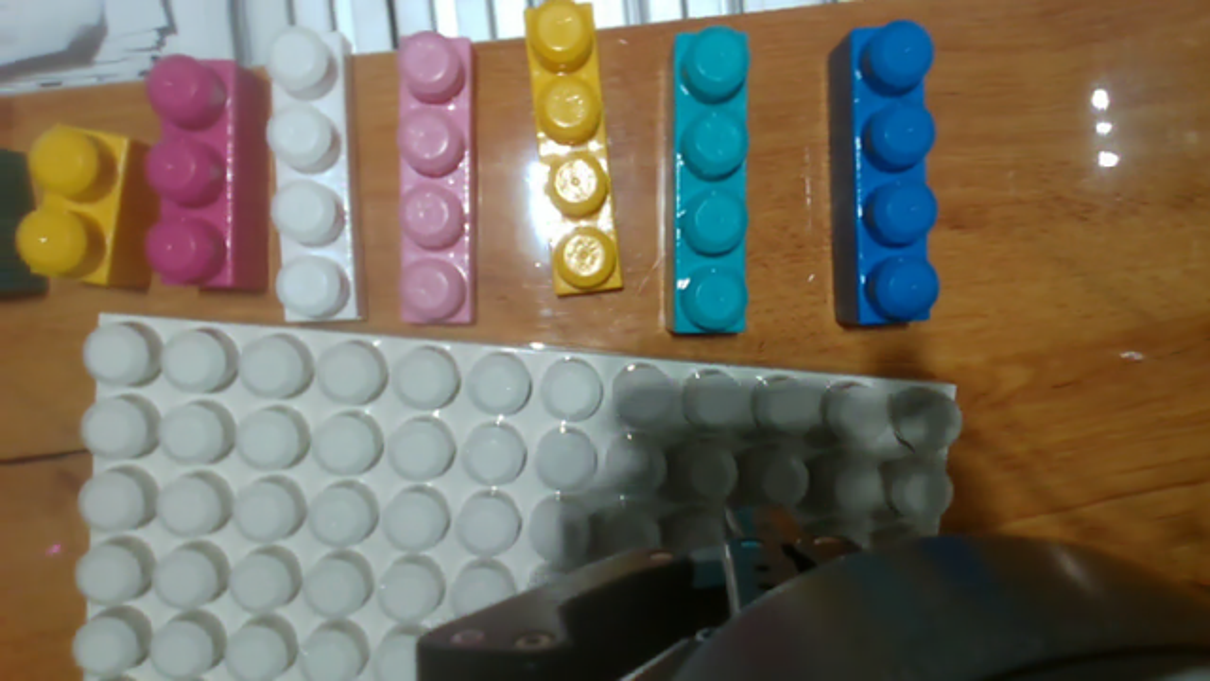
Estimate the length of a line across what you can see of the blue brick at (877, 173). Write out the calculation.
Real span ≈ 4.0 cm
Opposite edges: (833, 174), (925, 172)
Apparent span = sqrt((925 - 833)^2 + (174 - 172)^2) = 92 px
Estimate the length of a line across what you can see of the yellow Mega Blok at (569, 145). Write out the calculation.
Real span ≈ 3.0 cm
Opposite edges: (539, 149), (605, 142)
Apparent span = sqrt((605 - 539)^2 + (149 - 142)^2) = 66 px
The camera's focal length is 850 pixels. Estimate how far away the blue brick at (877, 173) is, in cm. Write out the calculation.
Depth = focal length * real span / apparent span = 850 * 4.0 / 92 = 37.0 cm
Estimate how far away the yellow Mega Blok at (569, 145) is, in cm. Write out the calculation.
Depth = focal length * real span / apparent span = 850 * 3.0 / 66 = 38.6 cm
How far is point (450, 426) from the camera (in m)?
0.384
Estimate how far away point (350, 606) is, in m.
0.378
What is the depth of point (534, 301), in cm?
40.5
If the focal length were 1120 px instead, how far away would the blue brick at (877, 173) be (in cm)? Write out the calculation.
Depth = focal length * real span / apparent span = 1120 * 4.0 / 92 = 48.7 cm
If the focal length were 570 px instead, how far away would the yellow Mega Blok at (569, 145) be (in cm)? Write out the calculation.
Depth = focal length * real span / apparent span = 570 * 3.0 / 66 = 25.9 cm
